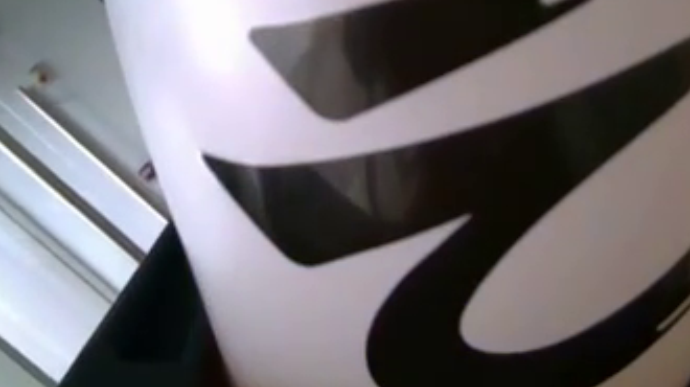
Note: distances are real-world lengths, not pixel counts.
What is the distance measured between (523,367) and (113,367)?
0.156 ft

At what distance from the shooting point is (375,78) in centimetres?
4.9

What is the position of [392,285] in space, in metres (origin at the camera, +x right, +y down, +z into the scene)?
(0.004, 0.008, 0.060)

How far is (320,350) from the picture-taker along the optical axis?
68 mm

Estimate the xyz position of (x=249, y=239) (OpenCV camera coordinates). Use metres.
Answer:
(-0.008, 0.004, 0.063)

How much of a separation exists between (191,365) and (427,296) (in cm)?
3.6

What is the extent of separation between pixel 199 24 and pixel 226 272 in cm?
2.6

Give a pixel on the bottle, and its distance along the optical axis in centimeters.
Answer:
[490, 118], 5.0 centimeters

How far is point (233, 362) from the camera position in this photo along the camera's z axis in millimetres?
82

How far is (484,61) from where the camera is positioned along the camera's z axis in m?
0.048

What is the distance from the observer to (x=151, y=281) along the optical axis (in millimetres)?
96

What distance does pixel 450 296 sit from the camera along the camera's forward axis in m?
0.060

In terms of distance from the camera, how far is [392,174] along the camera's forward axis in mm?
53

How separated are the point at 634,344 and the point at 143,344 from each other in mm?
58

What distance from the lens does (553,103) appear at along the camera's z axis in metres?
0.049
